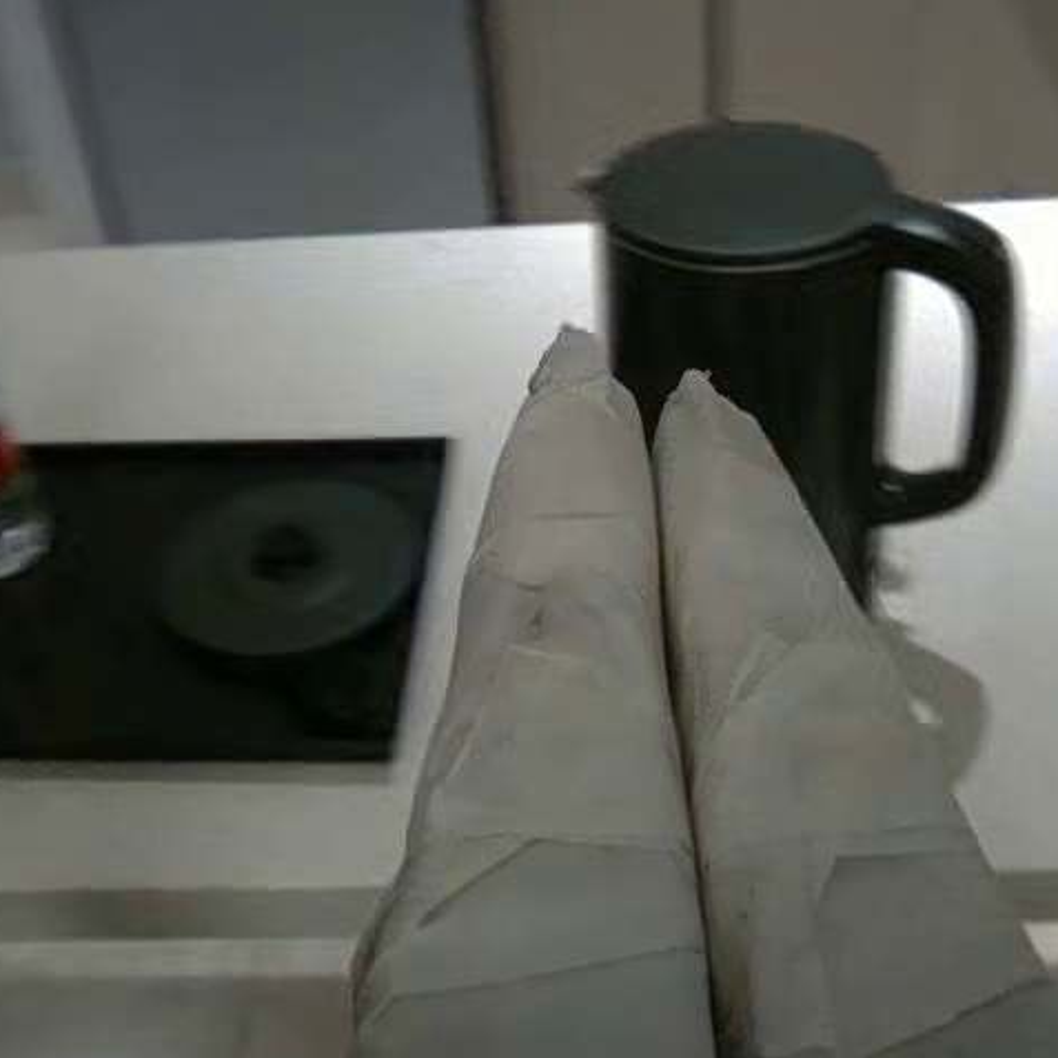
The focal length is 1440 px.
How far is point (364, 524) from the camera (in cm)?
77.7
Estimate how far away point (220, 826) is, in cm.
65.4
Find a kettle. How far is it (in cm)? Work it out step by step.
Position in the image: (772, 316)
Edges: (617, 156), (995, 471)
Apparent size = √((995 - 617)² + (471 - 156)²) = 492 px
True size ≈ 21.4 cm
Distance from the camera = focal length · true size / apparent size = 1440 · 21.4 / 492 = 62.6 cm
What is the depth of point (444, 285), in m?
1.018
